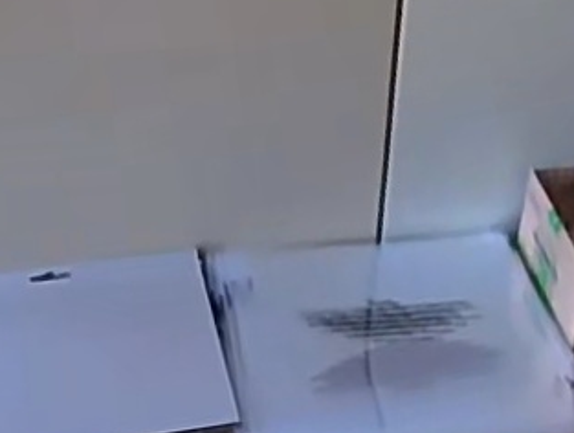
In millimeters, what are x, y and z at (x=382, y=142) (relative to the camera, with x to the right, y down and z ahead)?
(68, -53, 755)

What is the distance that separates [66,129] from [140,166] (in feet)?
0.179

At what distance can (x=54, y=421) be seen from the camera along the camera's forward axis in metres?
0.632

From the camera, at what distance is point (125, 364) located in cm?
66.7

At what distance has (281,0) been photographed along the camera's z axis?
710mm

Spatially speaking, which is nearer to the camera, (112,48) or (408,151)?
(112,48)

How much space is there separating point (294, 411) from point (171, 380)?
0.257 feet

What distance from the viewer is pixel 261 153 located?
74.7 cm

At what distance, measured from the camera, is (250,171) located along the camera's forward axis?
0.749m

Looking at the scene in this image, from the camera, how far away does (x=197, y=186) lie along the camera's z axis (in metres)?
0.742

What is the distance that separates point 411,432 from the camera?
0.633 meters

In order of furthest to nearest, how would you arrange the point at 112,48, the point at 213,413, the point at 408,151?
the point at 408,151
the point at 112,48
the point at 213,413

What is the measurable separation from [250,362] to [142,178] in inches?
6.14

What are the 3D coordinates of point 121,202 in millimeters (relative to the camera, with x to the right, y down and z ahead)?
(-112, -10, 736)

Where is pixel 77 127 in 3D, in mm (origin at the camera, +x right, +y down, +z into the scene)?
(-137, -59, 710)

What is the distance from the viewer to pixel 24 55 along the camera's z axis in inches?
26.76

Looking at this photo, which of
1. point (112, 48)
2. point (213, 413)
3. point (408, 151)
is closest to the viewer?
point (213, 413)

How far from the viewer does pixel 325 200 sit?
0.767 meters

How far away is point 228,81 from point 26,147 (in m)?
0.138

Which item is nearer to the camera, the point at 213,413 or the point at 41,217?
the point at 213,413

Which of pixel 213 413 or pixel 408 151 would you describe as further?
pixel 408 151

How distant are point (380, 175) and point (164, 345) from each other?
0.202 metres

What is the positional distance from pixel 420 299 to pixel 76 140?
0.837 ft
